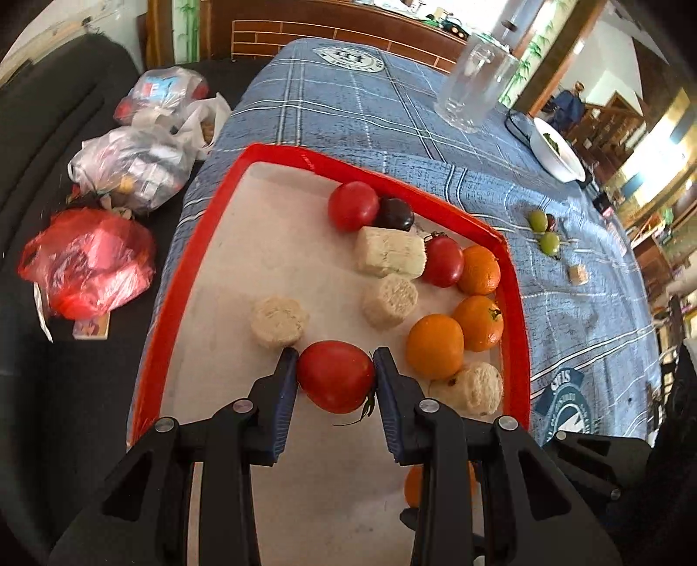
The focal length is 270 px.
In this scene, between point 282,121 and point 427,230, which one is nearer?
point 427,230

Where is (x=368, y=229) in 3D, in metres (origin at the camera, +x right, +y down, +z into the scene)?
(0.019, -0.031, 0.145)

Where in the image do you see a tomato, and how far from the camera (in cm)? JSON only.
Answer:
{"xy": [336, 375], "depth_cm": 10.2}

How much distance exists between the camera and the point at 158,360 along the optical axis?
9.0 centimetres

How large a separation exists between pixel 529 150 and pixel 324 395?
55.5cm

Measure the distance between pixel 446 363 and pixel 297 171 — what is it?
141 millimetres

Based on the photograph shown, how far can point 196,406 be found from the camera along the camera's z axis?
103 millimetres

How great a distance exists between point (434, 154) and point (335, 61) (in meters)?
0.241

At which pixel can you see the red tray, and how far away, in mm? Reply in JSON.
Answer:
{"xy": [279, 152], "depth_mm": 148}

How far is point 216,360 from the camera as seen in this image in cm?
11.5

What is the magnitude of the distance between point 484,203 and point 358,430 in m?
0.241

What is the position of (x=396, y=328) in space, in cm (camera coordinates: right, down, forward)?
(3.5, 2.4, 15.0)

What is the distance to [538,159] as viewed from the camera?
34.9 cm

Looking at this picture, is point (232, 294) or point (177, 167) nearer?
point (232, 294)

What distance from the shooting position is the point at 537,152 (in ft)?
1.127

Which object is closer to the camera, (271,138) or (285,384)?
(285,384)

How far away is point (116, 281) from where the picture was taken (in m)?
0.363

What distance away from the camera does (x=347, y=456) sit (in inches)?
4.54

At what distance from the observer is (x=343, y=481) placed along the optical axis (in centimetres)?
10.9
